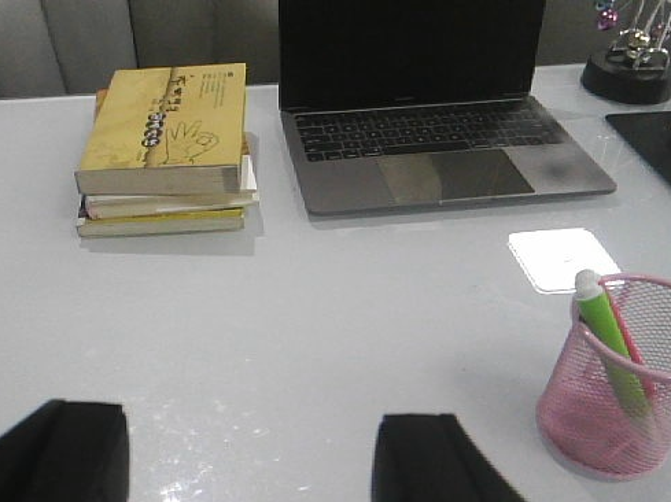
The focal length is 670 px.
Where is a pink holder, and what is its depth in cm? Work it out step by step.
Location: (620, 439)
Opposite edges: (593, 472), (659, 280)
Span in pixels = sqrt((659 - 593)^2 + (472 - 280)^2) = 203 px
True span ≈ 12.5 cm
Distance from the camera = focal length * true span / span in pixels = 670 * 12.5 / 203 = 41.3 cm
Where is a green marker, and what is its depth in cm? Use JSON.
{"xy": [596, 312], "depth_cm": 37.7}
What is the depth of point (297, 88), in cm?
76.8
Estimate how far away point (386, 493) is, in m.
0.10
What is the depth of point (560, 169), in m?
0.68
